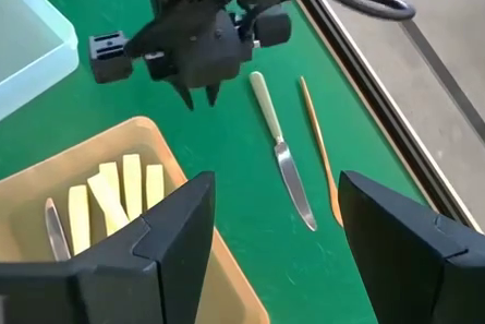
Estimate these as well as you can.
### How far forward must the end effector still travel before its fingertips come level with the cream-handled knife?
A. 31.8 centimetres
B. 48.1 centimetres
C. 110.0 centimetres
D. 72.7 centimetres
A

